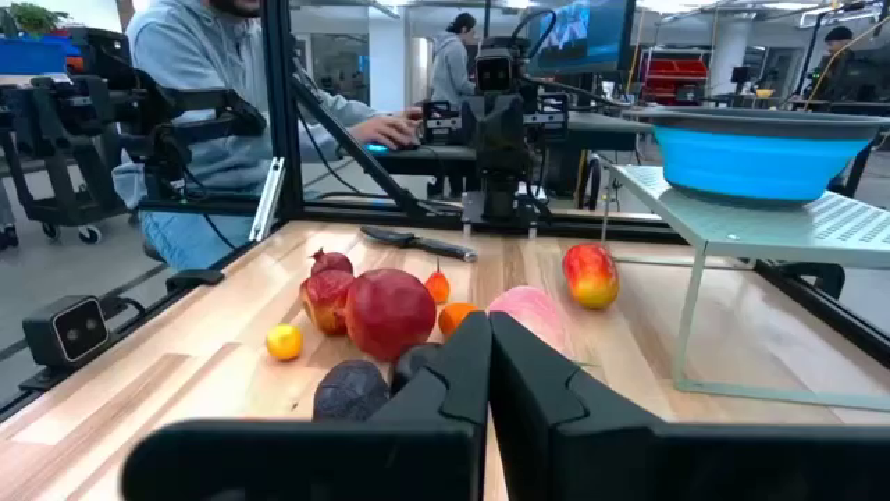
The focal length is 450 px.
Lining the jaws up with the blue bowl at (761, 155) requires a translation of 25.3cm right and 0.1cm up.
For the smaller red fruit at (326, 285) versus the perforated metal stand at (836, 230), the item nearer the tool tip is the smaller red fruit.
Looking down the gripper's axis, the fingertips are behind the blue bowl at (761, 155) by 28.8cm.
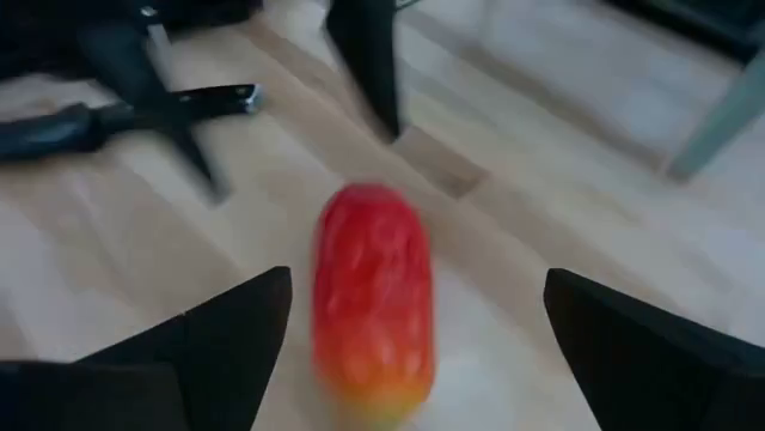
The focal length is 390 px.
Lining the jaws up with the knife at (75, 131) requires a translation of 19.9cm left and 2.3cm up.
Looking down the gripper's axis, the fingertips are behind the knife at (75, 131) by 14.3cm.
